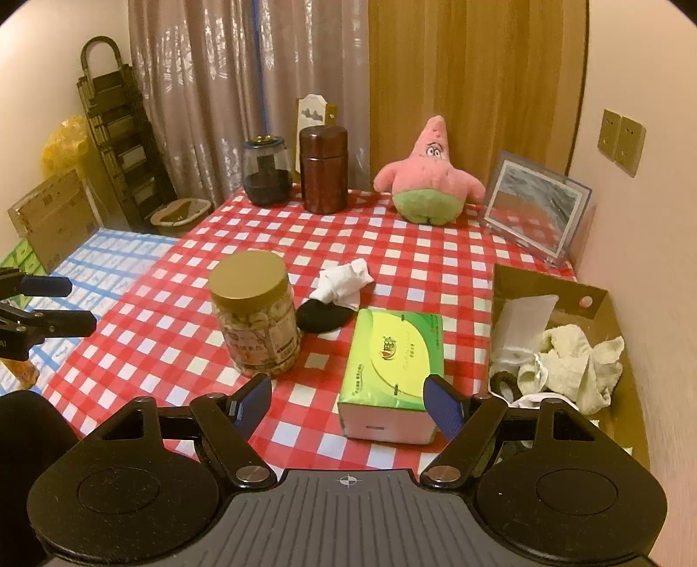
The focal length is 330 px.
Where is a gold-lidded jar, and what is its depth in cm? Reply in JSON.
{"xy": [255, 314], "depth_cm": 33.9}
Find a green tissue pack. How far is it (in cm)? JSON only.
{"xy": [394, 358], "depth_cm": 31.5}
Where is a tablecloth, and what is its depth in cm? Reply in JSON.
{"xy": [392, 244], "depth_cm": 63.0}
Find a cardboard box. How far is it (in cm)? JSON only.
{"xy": [610, 305], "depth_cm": 38.7}
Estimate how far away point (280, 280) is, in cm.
34.5
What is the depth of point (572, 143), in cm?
57.1
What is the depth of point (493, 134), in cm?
63.5
